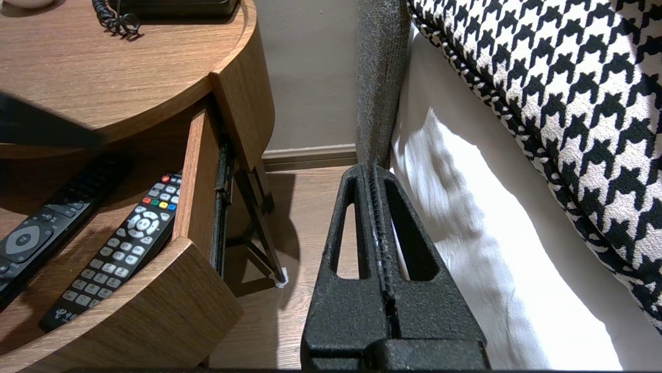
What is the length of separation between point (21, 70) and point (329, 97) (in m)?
0.75

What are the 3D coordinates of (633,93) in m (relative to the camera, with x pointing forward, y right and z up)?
(0.208, 0.190, 0.060)

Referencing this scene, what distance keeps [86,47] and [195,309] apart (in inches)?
15.35

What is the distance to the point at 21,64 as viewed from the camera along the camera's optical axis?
1.389 feet

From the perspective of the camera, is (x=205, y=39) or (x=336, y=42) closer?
(x=205, y=39)

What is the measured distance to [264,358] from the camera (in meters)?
0.88

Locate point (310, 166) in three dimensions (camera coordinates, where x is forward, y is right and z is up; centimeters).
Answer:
(133.3, -9.2, 8.8)

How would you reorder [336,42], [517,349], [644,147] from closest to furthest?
[644,147] → [517,349] → [336,42]

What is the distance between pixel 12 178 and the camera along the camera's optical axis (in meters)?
0.43

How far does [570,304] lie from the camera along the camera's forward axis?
0.29 meters

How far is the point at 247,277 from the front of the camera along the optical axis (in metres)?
1.05

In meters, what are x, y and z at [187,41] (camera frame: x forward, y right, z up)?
(0.445, -0.196, 0.198)

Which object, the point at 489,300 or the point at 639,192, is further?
the point at 489,300

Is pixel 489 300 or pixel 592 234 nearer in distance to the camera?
pixel 592 234

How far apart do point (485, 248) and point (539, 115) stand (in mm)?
176

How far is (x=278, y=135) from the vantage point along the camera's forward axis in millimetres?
1148

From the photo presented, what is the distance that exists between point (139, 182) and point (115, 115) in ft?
0.36

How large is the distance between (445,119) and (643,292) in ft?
0.97

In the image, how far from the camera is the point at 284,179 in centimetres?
133.1

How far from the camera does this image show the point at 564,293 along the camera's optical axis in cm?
29.9

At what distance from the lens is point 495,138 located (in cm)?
36.8

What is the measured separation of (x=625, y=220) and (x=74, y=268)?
506mm

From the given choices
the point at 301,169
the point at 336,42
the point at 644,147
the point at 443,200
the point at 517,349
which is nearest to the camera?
the point at 644,147
